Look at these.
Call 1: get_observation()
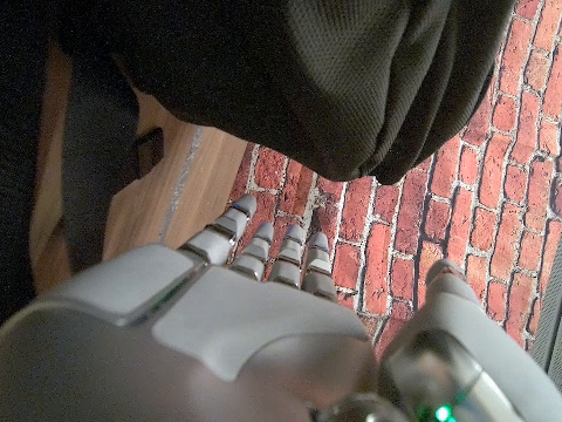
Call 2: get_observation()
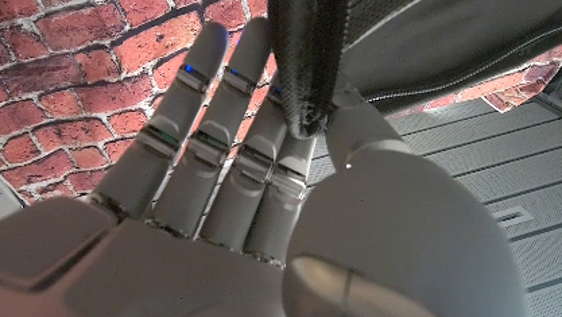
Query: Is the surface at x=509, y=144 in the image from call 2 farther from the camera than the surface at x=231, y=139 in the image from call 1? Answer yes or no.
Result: yes
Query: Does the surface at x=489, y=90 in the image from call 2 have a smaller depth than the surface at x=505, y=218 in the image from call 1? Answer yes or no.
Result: no
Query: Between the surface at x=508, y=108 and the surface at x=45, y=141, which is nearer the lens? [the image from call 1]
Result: surface at x=45, y=141
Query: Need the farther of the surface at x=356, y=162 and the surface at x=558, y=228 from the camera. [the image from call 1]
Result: surface at x=558, y=228
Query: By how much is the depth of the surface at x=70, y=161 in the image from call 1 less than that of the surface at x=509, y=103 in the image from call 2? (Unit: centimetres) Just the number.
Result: 97.6
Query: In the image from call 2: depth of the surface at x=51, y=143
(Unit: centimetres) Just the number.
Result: 69.6
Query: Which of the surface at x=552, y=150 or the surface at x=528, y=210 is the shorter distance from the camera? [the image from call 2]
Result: surface at x=528, y=210
